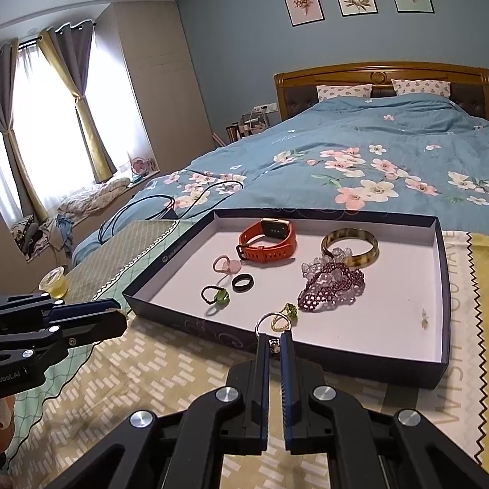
Does the orange watch fit in 10 cm of space side to side? Reply YES or NO.
YES.

Need to know the nearer one: the orange watch or the tray.
tray

Roughly how far is the orange watch at (281, 230) from the tray at (380, 336) in the actual scene, in cm? Roughly is fine. Number only.
18

